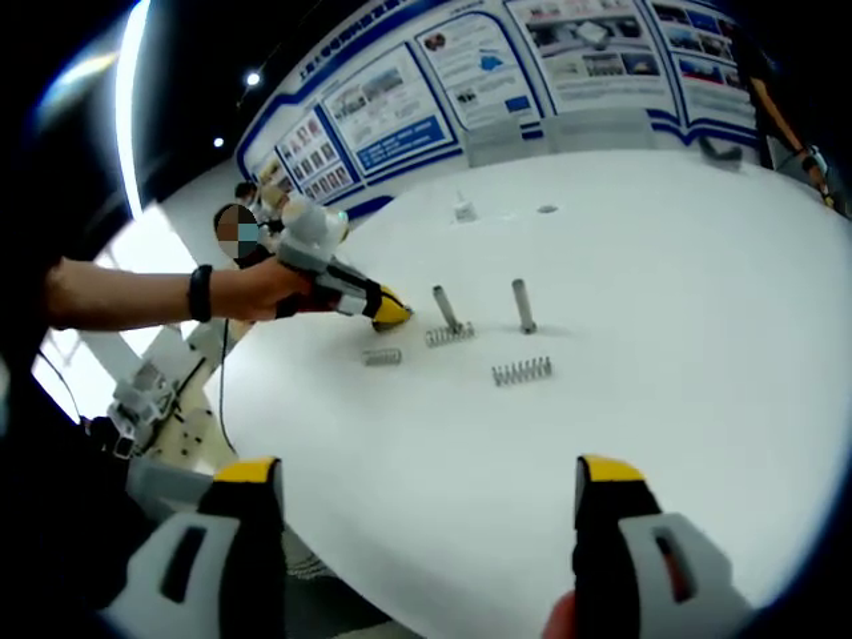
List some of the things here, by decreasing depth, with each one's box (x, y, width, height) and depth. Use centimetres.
poster board: [276, 109, 79, 92], 260.4 cm
poster board: [322, 44, 133, 130], 192.1 cm
metal spring: [362, 347, 40, 19], 31.7 cm
metal spring: [426, 322, 49, 25], 31.3 cm
metal rod: [433, 285, 29, 46], 28.2 cm
metal rod: [513, 278, 23, 56], 26.2 cm
black wristband: [188, 265, 25, 58], 22.4 cm
metal spring: [491, 357, 61, 30], 21.9 cm

